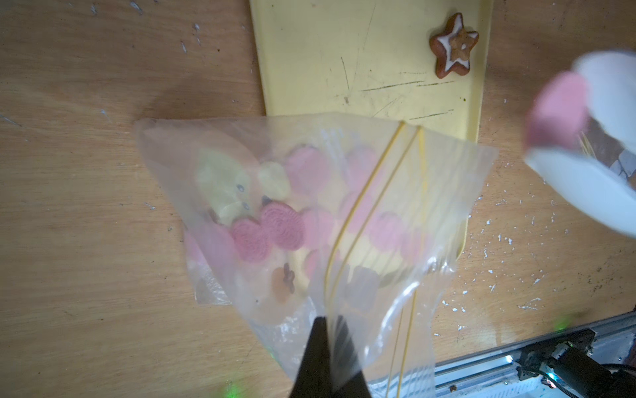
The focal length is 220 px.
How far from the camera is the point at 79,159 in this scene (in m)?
0.165

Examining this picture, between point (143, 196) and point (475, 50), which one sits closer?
point (143, 196)

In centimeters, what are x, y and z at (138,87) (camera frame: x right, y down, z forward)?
(-13.8, -7.9, 16.4)

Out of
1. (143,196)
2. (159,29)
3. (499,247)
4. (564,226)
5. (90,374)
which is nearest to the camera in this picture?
(159,29)

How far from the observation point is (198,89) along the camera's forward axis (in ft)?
0.572

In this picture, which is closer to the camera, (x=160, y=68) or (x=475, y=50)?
(x=160, y=68)

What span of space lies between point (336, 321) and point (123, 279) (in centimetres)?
21.5

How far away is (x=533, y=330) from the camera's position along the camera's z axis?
1.399 ft

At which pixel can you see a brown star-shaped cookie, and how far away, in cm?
(453,44), 21.9 cm

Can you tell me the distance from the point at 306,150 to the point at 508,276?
1.242 feet

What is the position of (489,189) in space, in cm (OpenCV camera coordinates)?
(21.7, -1.5, 29.5)

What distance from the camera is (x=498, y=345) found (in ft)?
1.329

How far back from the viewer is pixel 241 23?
17.1 cm

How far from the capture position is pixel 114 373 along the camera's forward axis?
217 mm

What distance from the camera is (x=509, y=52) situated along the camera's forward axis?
247mm

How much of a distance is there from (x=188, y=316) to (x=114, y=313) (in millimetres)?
59

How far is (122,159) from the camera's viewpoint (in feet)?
0.566

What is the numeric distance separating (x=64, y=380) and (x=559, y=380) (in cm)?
73.6

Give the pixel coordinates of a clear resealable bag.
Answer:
[240,162]
